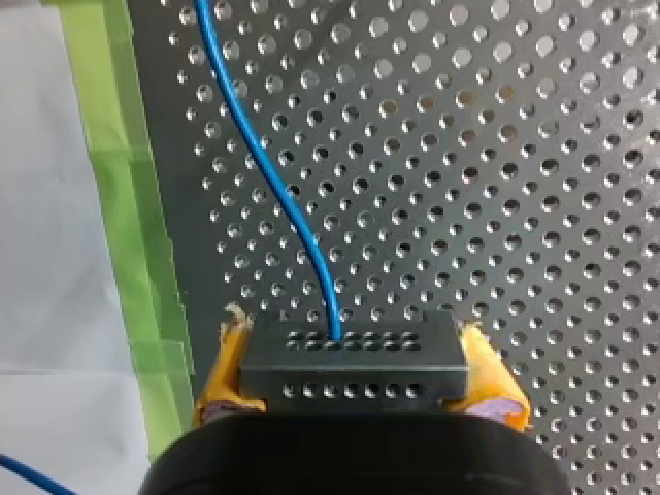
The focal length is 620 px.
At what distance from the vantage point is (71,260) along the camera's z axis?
0.411 m

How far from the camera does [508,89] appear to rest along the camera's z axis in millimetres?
318

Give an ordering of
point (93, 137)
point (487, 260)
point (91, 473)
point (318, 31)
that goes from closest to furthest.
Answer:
point (318, 31) < point (487, 260) < point (93, 137) < point (91, 473)

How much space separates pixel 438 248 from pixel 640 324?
119 mm

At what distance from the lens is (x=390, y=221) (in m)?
0.352

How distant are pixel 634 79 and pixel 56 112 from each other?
31.7 cm

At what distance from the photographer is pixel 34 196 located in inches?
15.80

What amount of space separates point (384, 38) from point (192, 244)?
0.166 meters

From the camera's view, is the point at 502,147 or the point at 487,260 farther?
the point at 487,260

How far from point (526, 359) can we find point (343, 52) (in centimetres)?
20.4

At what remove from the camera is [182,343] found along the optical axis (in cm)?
41.0

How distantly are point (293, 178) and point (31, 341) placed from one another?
236 mm

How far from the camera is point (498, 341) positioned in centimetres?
36.3

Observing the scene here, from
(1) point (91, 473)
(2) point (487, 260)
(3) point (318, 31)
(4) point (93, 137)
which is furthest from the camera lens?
(1) point (91, 473)

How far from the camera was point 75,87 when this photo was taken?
36.4 centimetres

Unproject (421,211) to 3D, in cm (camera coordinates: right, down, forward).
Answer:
(5.1, -2.0, 34.6)

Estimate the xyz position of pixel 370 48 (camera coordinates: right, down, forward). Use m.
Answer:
(0.021, -0.102, 0.323)

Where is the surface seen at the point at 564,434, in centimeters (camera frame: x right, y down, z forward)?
(14.3, 11.4, 37.5)

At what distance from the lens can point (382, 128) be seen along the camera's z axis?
0.335 metres

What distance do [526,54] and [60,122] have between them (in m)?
0.266

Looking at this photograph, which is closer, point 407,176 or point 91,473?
point 407,176

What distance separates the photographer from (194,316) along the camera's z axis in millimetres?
400

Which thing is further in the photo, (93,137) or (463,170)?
(93,137)
